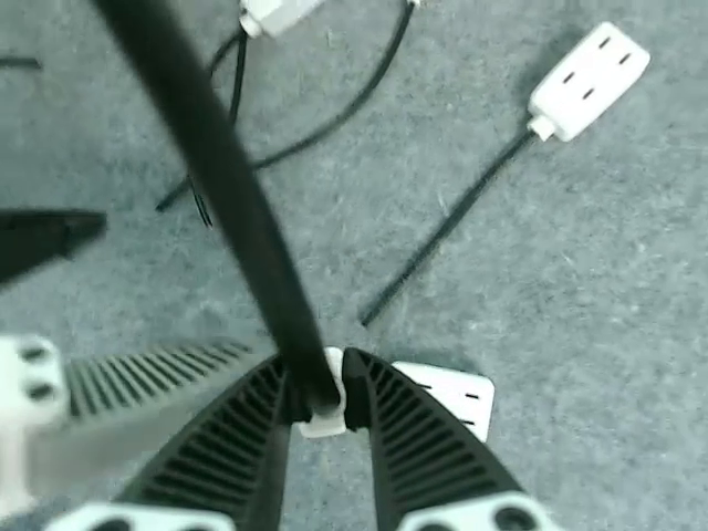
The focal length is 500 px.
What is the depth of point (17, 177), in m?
0.298
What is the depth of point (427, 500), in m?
0.081
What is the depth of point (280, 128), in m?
0.272
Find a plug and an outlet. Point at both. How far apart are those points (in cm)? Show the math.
Plug: at (591, 77), depth ≈ 22.9 cm
Outlet: at (466, 395), depth ≈ 22.5 cm
Offset across the image ≈ 15.5 cm
Depth offset = 22.9 - 22.5 = 0.4 cm
Straight-line distance = sqrt(offset across the image^2 + depth offset^2) = sqrt(15.5^2 + 0.4^2) = 15.5 cm
